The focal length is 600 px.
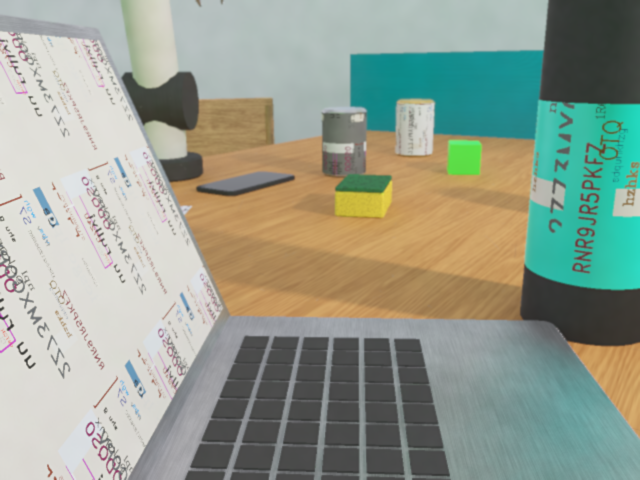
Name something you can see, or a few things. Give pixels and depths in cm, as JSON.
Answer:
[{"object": "sponge", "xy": [363, 196], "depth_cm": 71.9}, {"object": "phone", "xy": [245, 183], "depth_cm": 90.5}]

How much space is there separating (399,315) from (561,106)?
18.1 centimetres

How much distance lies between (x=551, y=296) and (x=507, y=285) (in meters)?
0.100

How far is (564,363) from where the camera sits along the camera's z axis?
34.6 cm

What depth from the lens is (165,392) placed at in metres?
0.292

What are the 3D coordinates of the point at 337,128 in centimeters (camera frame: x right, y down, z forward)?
(2.8, -17.9, 96.1)

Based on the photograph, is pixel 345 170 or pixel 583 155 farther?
pixel 345 170

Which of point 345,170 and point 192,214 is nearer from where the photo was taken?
point 192,214

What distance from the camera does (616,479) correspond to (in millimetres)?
249

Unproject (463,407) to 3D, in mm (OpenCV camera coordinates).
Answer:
(73, 85, 302)

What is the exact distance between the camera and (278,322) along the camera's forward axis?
1.328 ft

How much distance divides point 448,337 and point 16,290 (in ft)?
0.840

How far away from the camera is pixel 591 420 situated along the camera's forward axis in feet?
0.952

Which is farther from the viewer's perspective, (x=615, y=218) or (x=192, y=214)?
(x=192, y=214)

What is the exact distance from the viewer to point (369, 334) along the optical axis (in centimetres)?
38.5

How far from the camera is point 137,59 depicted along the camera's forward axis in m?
0.919

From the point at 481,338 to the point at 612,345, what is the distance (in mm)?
91

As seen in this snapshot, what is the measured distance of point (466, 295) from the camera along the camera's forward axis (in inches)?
18.93
